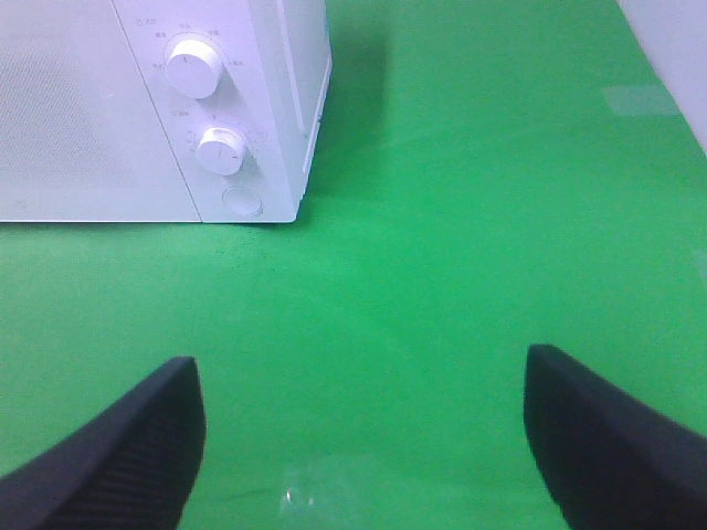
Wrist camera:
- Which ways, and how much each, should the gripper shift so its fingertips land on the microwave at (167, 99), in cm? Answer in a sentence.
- Go 13.2 cm to the left, 2.6 cm up and 32.6 cm forward.
